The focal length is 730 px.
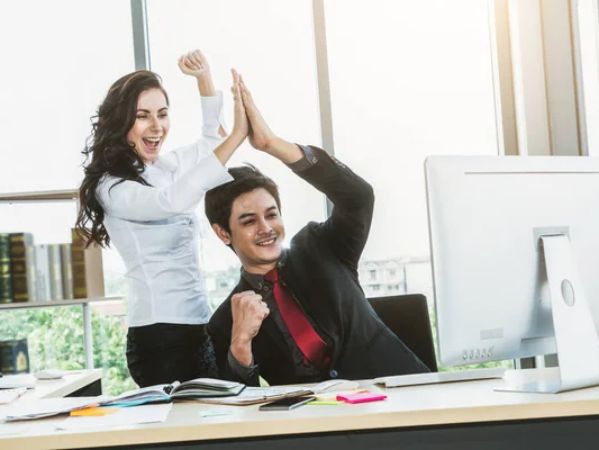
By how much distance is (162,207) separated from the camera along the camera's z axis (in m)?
2.53

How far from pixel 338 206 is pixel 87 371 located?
1116 millimetres

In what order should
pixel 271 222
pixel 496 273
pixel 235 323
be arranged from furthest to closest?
1. pixel 271 222
2. pixel 235 323
3. pixel 496 273

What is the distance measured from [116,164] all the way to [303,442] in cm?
171

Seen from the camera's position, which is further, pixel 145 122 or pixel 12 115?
pixel 12 115

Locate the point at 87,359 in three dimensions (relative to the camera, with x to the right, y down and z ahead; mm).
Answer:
(-984, 622, 3375)

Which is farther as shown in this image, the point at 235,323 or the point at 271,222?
the point at 271,222

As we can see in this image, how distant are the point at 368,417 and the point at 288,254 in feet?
4.33

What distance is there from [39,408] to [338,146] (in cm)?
209

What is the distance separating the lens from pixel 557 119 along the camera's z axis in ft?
10.2

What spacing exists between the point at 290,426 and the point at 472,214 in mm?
580

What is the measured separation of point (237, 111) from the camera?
2685mm

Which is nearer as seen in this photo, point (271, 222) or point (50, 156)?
point (271, 222)

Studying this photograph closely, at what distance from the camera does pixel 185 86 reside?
3541mm

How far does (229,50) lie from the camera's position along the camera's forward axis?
11.7ft

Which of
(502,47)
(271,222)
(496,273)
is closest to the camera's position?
(496,273)

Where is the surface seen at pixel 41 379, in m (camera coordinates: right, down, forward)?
(-0.90, 0.54, 2.55)

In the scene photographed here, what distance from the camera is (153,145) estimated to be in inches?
117

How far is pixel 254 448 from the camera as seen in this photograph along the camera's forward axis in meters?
1.39

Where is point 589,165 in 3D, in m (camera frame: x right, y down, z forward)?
(0.66, -0.13, 1.67)

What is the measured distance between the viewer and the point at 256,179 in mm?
2851

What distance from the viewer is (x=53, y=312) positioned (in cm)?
364

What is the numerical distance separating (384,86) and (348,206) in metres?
1.11
